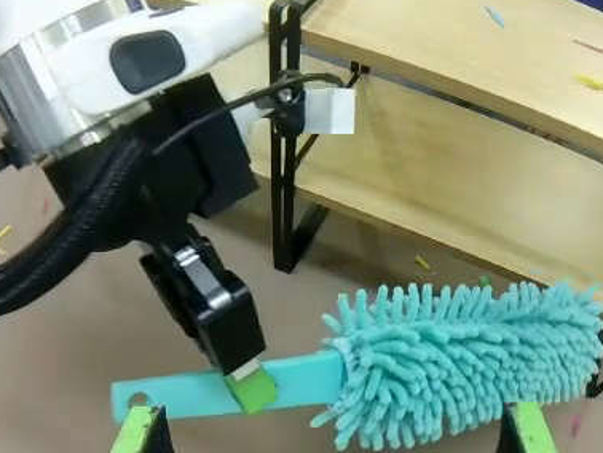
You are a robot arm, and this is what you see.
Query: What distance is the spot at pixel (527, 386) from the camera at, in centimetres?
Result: 40.6 cm
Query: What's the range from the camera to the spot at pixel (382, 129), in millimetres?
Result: 618 mm
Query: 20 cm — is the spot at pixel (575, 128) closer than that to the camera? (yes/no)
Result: No
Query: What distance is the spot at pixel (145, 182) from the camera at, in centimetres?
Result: 24.5 cm
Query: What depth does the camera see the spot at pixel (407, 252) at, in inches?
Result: 28.3 in
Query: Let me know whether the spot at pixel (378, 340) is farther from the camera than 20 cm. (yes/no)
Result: Yes
